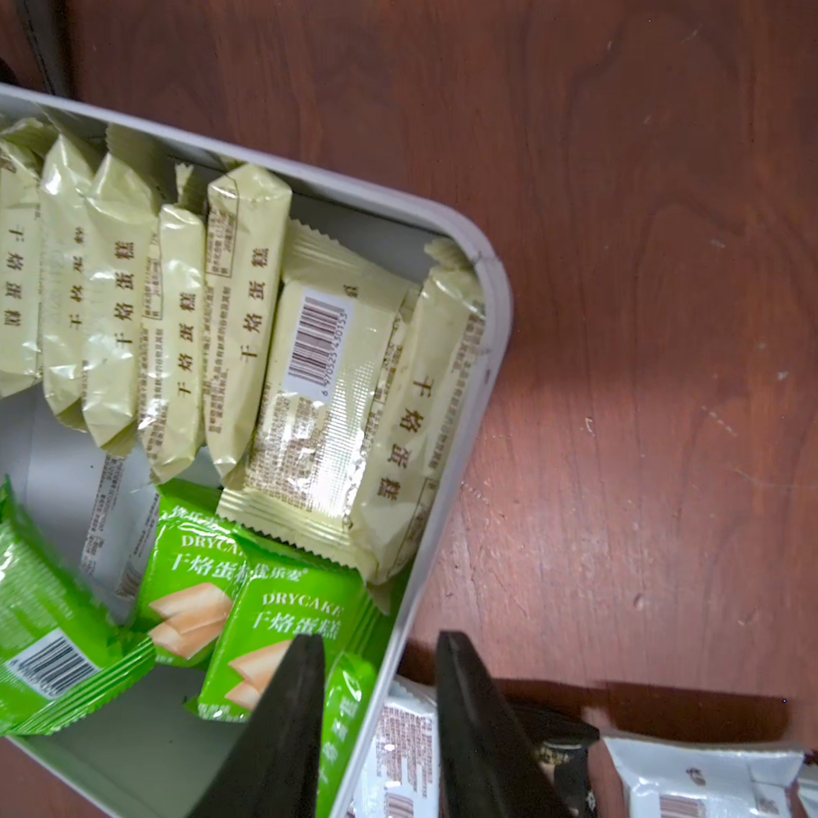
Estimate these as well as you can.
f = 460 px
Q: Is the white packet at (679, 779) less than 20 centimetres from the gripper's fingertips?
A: yep
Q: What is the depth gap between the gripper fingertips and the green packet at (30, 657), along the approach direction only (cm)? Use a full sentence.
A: Looking down the gripper's axis, the fingertips are behind the green packet at (30, 657) by 3.0 centimetres.
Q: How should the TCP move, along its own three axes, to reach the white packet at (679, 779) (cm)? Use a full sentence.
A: The hand-frame displacement from the fingertips to the white packet at (679, 779) is 9.2 centimetres right, 7.6 centimetres down and 1.8 centimetres forward.
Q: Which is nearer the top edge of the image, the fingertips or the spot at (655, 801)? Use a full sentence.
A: The fingertips are nearer the top of the image than the spot at (655, 801).
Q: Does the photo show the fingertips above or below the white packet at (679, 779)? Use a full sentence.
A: The fingertips appear above the white packet at (679, 779) in the photo.
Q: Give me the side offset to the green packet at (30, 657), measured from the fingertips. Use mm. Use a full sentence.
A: The side offset from the fingertips to the green packet at (30, 657) works out to 111 millimetres left.
